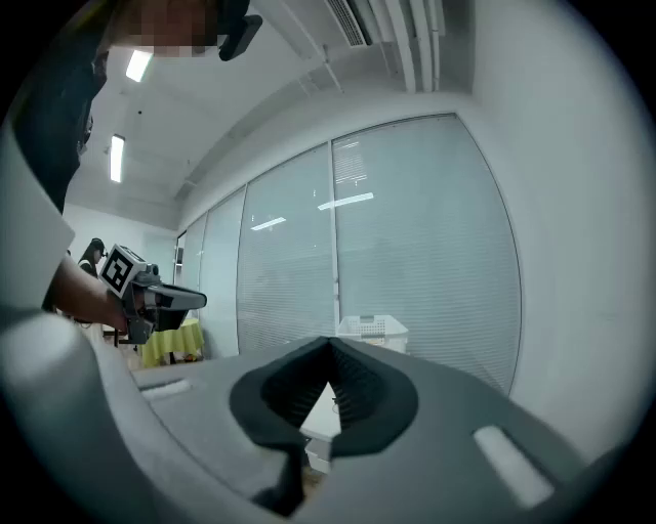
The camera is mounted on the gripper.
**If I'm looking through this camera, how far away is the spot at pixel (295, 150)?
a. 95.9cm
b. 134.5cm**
b

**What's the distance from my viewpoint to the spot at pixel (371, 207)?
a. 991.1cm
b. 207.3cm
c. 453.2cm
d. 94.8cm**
d

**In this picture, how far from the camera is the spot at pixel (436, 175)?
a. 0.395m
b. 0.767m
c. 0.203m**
b

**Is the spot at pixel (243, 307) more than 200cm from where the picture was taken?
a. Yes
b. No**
b

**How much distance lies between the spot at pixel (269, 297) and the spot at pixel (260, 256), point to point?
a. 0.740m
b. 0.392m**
b

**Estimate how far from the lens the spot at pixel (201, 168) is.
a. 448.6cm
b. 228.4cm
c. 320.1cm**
b

